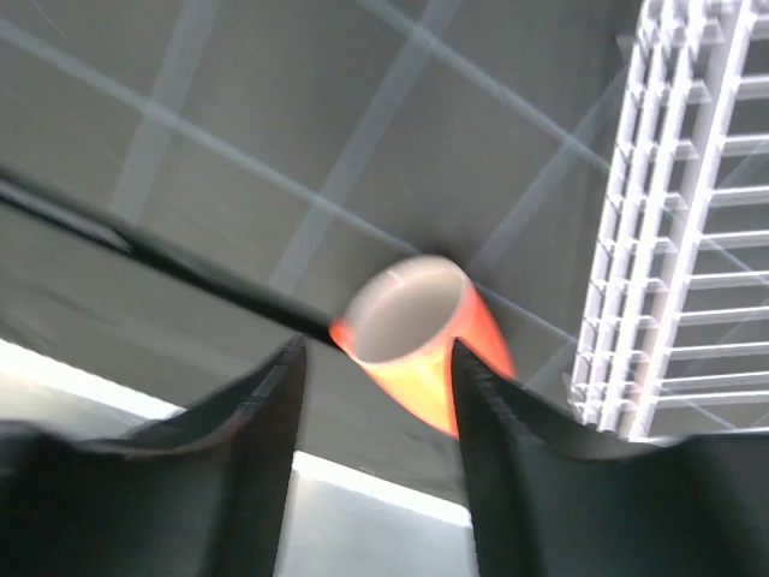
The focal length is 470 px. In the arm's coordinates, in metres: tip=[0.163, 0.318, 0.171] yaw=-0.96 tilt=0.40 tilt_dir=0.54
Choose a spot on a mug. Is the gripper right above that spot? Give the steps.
Mug: at (412, 301)
Where the gripper would land: (373, 198)
Error right in the image ≈ 0.024 m
Error up in the image ≈ -0.060 m
Image right, in the arm's axes = (cos(yaw), sin(yaw)) = (cos(-0.96), sin(-0.96)) = (0.574, -0.819)
Image up, in the arm's axes = (-sin(yaw), cos(yaw)) = (0.819, 0.574)
Move = error right × image right + error up × image up = 0.024 × (0.574, -0.819) + (-0.060) × (0.819, 0.574) = (-0.035, -0.054) m
New position = tip + move = (0.163, 0.318) + (-0.035, -0.054) = (0.128, 0.264) m
Distance to move = √((-0.035)² + (-0.054)²) = 0.064 m
Lined up (within 0.02 m)? 0.064 ≥ 0.02, so no
